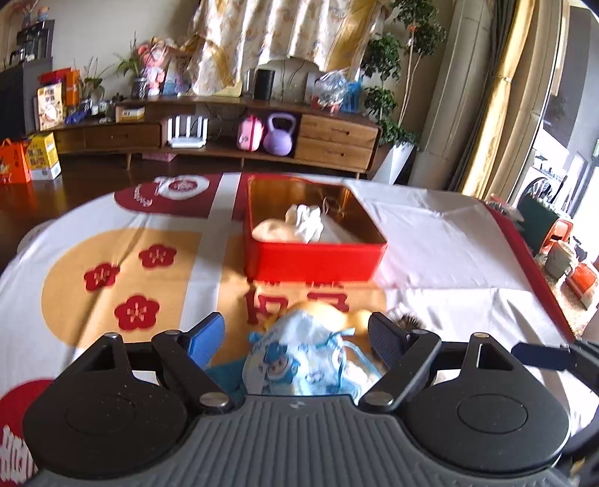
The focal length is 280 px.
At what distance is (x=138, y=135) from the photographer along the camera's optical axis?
140.6cm

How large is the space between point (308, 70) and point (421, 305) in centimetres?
179.4

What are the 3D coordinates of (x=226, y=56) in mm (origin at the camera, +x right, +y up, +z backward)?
(-428, 1185, -1391)

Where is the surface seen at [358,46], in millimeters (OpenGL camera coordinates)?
(395, 1299, -1418)

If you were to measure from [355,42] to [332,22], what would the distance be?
20.3cm

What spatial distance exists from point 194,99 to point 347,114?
99.0 centimetres

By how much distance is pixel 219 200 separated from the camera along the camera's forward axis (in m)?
0.480

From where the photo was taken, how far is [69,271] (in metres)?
0.282

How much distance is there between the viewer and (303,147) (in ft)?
5.318

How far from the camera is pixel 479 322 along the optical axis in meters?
0.342

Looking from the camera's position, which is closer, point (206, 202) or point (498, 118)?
point (206, 202)

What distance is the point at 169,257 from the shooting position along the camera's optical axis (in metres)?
0.344

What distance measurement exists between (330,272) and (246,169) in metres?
1.557

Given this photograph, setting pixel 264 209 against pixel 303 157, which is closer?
pixel 264 209

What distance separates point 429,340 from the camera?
8.9cm

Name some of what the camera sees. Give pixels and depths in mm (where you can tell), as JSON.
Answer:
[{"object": "window", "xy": [562, 157]}, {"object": "blue printed cloth pouch", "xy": [299, 360], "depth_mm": 216}]

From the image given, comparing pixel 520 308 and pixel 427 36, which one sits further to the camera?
pixel 427 36

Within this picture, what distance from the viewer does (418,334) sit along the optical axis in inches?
3.79
